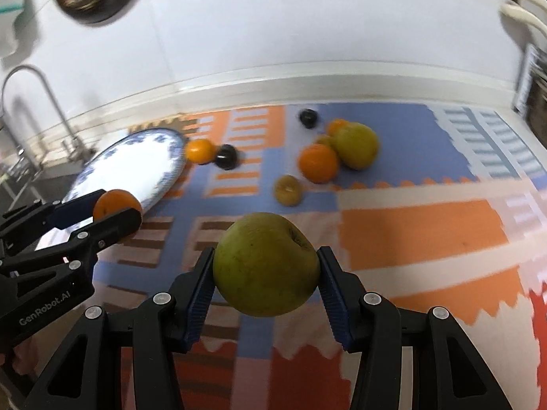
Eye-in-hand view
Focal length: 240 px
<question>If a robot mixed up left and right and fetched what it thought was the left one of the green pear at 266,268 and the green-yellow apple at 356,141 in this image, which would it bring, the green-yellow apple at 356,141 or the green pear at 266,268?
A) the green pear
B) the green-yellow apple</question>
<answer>B</answer>
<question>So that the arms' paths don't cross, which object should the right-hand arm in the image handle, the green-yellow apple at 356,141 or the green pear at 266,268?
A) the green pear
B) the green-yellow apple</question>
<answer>B</answer>
